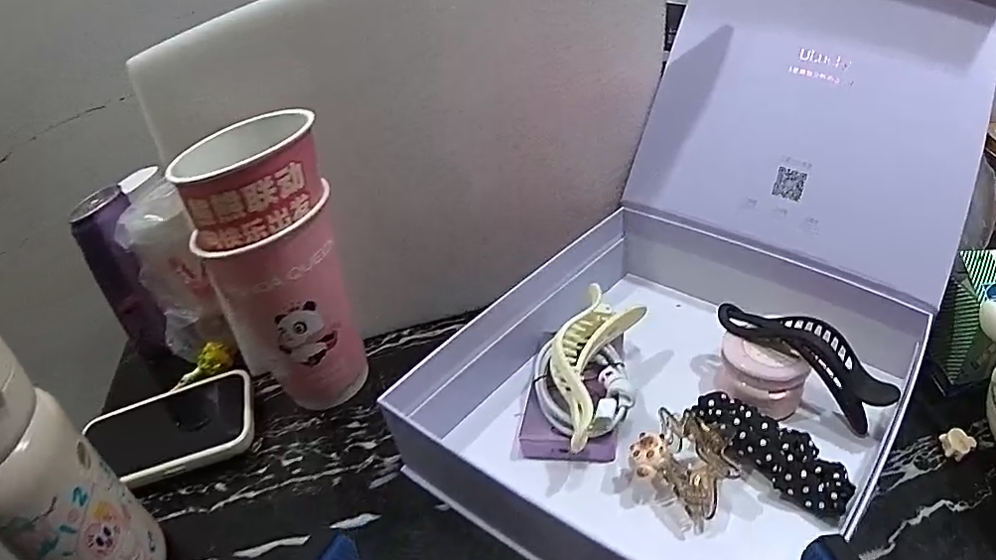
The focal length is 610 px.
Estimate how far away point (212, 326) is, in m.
0.398
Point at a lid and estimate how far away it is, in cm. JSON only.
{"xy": [826, 92], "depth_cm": 33.2}
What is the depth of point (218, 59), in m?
0.275
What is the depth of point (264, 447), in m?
0.355
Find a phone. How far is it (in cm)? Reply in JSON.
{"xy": [187, 429], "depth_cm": 34.6}
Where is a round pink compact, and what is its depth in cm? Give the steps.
Location: (766, 379)
Edges: (721, 366), (801, 392)
Apparent size = sqrt((801 - 721)^2 + (392 - 366)^2) = 84 px
True size ≈ 4.8 cm
Distance from the camera = focal length * true size / apparent size = 610 * 4.8 / 84 = 34.9 cm
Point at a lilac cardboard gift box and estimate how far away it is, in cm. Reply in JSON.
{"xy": [810, 146], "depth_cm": 34.1}
